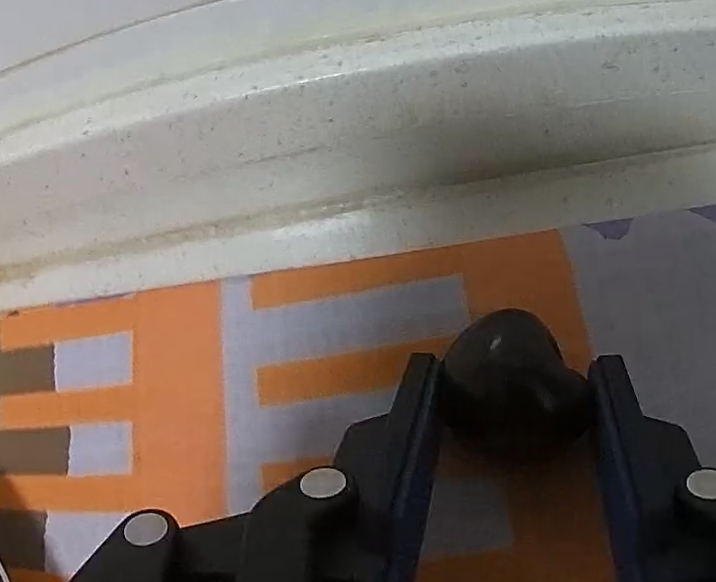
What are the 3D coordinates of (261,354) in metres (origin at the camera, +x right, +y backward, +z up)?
(-0.023, -0.142, -0.015)

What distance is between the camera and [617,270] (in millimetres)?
130

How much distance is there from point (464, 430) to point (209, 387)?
64 mm

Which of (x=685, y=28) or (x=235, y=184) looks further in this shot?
(x=235, y=184)

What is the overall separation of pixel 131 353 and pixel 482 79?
113mm

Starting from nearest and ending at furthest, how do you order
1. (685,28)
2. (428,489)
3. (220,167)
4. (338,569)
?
(338,569)
(428,489)
(685,28)
(220,167)

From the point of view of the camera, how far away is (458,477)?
0.387 ft

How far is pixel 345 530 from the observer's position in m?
0.080

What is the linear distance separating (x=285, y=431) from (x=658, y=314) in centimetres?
8.8

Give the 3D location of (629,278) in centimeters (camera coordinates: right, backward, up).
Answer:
(6.2, -12.9, 0.2)

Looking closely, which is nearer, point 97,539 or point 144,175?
point 97,539

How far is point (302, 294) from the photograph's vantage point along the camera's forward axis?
0.483 ft

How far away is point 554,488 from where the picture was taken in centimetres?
11.1

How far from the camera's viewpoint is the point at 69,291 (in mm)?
168

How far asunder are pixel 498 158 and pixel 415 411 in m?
0.080

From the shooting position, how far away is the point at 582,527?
106 mm

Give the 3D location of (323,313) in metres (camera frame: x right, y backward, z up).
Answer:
(-0.008, -0.143, -0.005)

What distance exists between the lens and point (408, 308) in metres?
0.139

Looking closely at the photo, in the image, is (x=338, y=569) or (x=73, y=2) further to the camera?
(x=73, y=2)

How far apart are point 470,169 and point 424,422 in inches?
3.15

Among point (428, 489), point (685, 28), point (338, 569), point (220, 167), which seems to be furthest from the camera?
point (220, 167)

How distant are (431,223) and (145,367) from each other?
0.084 meters

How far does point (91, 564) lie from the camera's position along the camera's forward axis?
2.86 inches
